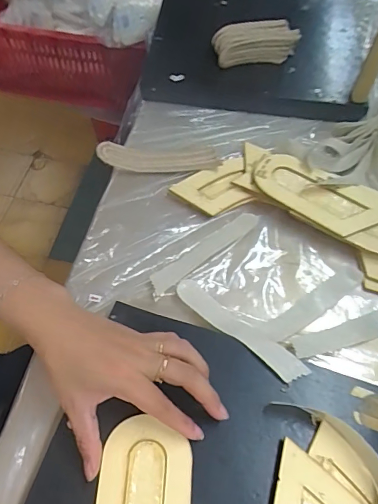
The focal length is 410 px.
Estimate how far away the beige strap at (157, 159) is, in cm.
49.4
